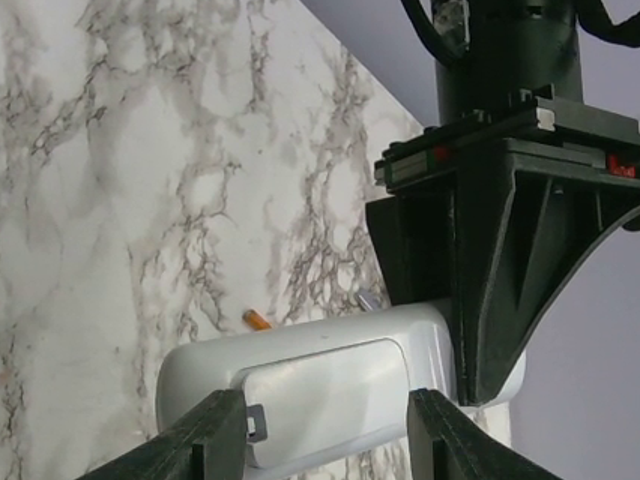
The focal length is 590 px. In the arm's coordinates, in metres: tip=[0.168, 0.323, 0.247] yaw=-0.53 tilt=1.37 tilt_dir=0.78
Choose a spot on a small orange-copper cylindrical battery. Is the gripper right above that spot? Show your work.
Small orange-copper cylindrical battery: at (251, 315)
Spot straight below the gripper: (269, 415)
Offset right in the picture ≈ 0.172 m, ignoring height (the point only appears left of the landing spot because of the viewpoint)
Offset up in the picture ≈ 0.137 m
Picture right, in the arm's axes = (cos(yaw), sin(yaw)) = (cos(-0.53), sin(-0.53)) = (0.863, -0.506)
Picture up, in the arm's axes = (-sin(yaw), cos(yaw)) = (0.506, 0.863)
Move = offset right × picture right + offset up × picture up = 0.172 × (0.863, -0.506) + 0.137 × (0.506, 0.863) = (0.218, 0.031) m
Goal = tip + move = (0.168, 0.323) + (0.218, 0.031) = (0.386, 0.354) m
Length of the move = √(0.218² + 0.031²) = 0.220 m
Lined up (within 0.02 m)? 0.220 ≥ 0.02, so no
